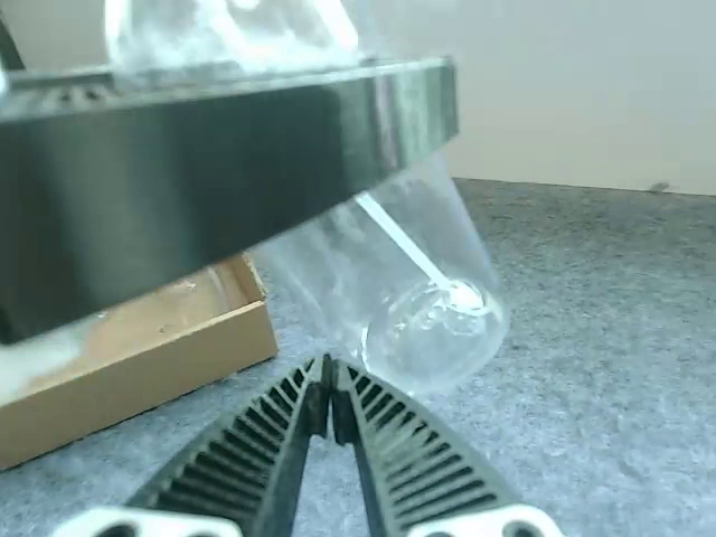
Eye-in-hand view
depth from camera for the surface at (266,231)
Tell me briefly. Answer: In camera coordinates, the surface at (266,231) has a depth of 68 millimetres.
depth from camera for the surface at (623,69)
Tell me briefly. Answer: In camera coordinates, the surface at (623,69) has a depth of 372 millimetres.
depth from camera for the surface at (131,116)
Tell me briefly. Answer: In camera coordinates, the surface at (131,116) has a depth of 55 millimetres.
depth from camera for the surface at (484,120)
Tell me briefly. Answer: In camera coordinates, the surface at (484,120) has a depth of 434 millimetres.
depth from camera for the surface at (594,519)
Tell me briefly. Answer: In camera coordinates, the surface at (594,519) has a depth of 205 millimetres.
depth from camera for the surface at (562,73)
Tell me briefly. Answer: In camera coordinates, the surface at (562,73) has a depth of 389 millimetres.
